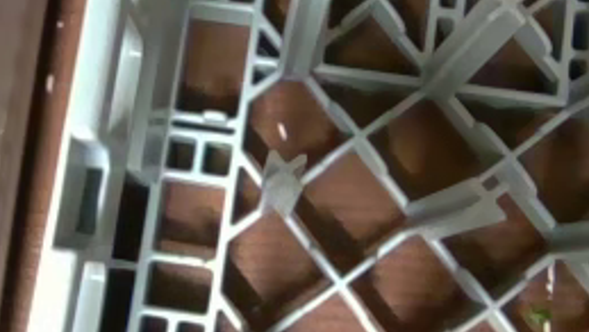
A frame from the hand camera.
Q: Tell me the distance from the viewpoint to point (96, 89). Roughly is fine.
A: 192mm
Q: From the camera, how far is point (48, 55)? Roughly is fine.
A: 293mm
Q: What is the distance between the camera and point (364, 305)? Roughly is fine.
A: 286mm
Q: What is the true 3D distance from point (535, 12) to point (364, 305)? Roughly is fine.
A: 127mm
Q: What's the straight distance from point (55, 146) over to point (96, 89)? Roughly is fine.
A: 107mm
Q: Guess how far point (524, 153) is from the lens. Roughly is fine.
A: 295mm
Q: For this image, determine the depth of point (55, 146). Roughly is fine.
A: 288mm
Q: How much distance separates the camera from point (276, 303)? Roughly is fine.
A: 283mm
